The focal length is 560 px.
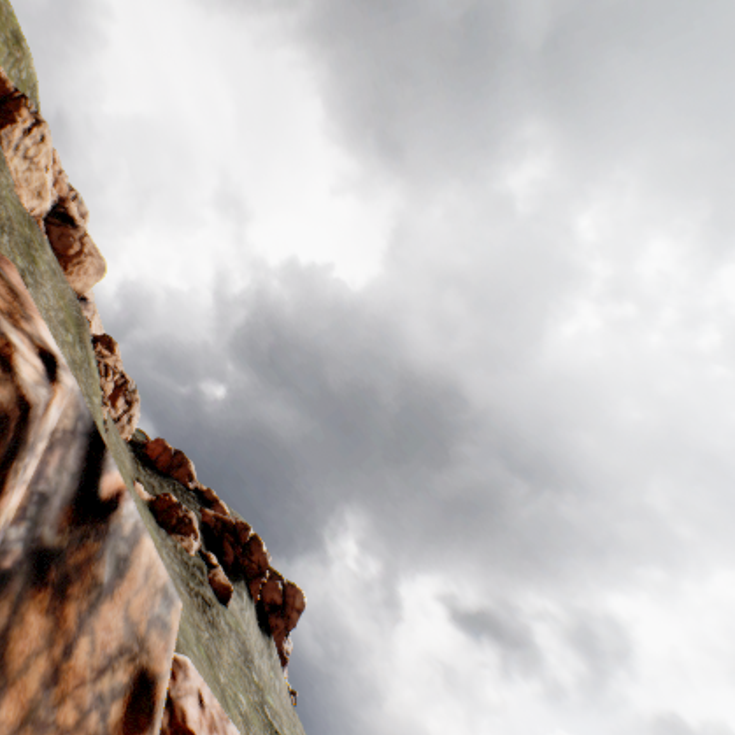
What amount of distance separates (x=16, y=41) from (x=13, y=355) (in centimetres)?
8370

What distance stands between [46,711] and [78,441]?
2.02 meters

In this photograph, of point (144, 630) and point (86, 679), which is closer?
point (86, 679)

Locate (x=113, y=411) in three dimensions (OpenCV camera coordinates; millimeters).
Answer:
(-28518, 4645, 59479)

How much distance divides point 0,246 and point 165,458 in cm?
3847

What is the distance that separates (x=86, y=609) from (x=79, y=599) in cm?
15

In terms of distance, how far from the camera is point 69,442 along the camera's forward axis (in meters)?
4.57

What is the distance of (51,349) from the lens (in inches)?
179

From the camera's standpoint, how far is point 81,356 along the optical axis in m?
45.7

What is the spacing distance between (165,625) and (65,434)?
104 inches

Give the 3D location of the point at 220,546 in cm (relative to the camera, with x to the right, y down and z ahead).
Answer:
(-1671, 1907, 6183)

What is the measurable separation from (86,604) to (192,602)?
47.2 meters

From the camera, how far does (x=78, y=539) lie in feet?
15.5

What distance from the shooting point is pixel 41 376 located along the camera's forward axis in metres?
4.05

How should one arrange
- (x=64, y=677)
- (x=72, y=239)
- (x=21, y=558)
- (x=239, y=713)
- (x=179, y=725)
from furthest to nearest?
1. (x=72, y=239)
2. (x=239, y=713)
3. (x=179, y=725)
4. (x=64, y=677)
5. (x=21, y=558)

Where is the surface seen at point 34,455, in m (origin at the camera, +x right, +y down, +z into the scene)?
(-2.58, 0.66, 4.09)

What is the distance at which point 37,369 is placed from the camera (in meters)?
4.06

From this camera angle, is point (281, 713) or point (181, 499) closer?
point (281, 713)

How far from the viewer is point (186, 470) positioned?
6864cm

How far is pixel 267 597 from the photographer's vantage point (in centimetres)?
7119

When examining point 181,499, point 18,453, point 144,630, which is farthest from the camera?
point 181,499

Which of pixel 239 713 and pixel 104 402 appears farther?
pixel 104 402

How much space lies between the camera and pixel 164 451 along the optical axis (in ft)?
226
